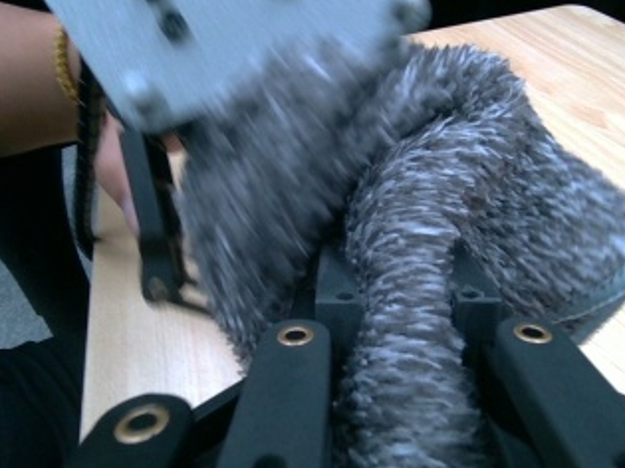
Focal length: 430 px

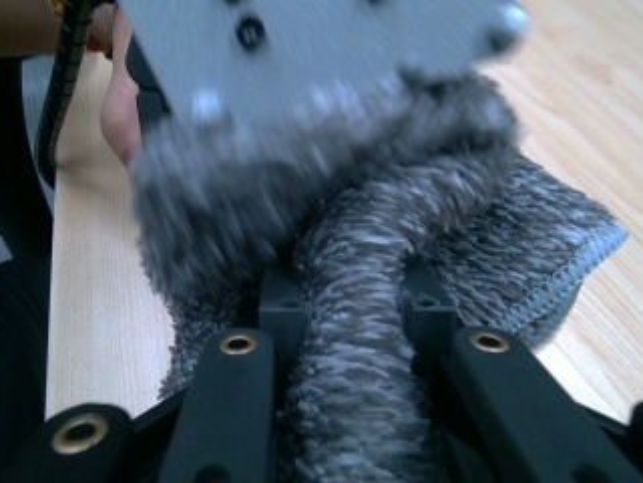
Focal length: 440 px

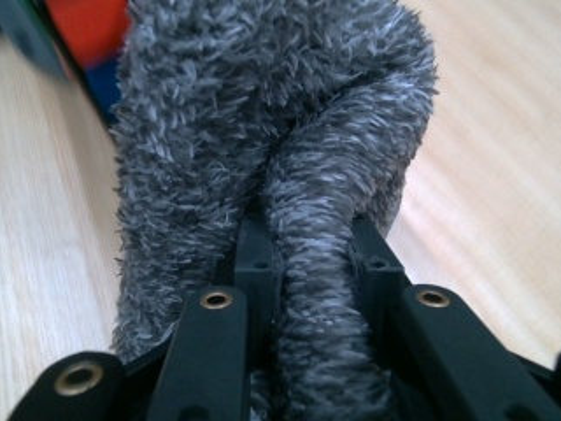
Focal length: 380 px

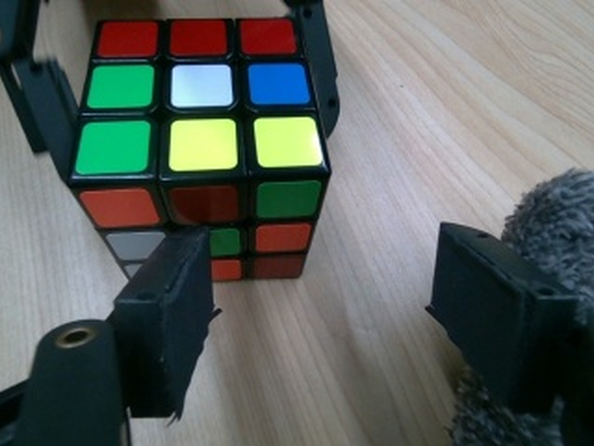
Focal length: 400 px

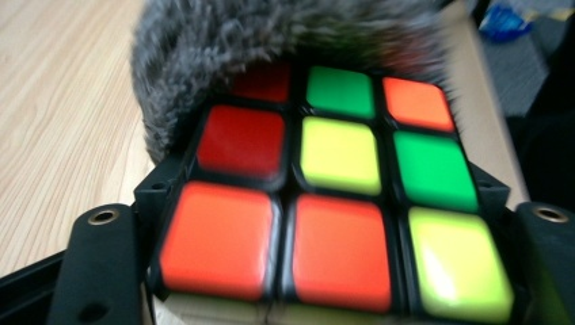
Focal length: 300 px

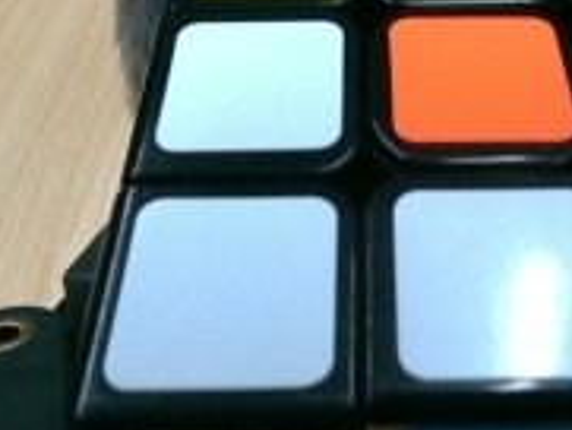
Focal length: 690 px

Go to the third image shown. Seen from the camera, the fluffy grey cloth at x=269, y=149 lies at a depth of 9.1 cm.
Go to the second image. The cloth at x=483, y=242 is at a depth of 10.6 cm.
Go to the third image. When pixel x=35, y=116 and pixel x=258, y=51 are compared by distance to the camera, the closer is pixel x=258, y=51.
